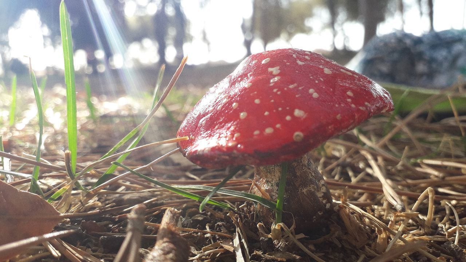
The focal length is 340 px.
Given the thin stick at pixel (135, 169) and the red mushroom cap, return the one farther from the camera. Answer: the thin stick
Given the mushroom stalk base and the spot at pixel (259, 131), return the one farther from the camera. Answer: the mushroom stalk base
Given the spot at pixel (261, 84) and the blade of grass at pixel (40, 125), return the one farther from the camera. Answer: the blade of grass at pixel (40, 125)
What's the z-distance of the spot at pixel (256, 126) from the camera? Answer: 11.4cm
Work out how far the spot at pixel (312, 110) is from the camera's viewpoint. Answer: 11.5cm
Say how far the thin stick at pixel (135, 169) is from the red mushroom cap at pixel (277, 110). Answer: 7.6cm
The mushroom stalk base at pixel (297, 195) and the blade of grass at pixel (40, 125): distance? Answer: 11.9cm
